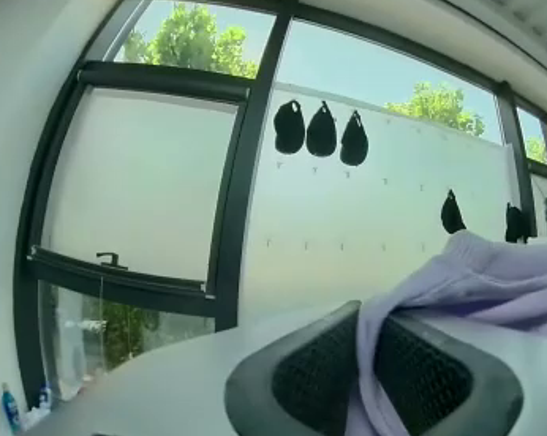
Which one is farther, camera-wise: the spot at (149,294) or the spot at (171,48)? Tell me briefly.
Probably the spot at (171,48).
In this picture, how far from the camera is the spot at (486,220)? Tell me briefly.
Looks like 38.9 inches.
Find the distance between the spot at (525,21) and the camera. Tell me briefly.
26.2 inches, roughly.
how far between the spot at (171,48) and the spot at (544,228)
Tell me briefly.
Around 100.3 inches.
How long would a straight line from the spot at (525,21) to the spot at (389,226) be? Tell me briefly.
Estimated: 71.9 inches.
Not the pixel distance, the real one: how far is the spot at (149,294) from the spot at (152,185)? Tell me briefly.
Looks like 15.2 inches.
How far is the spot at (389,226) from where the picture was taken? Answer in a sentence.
The camera is 38.3 inches from the spot at (389,226).
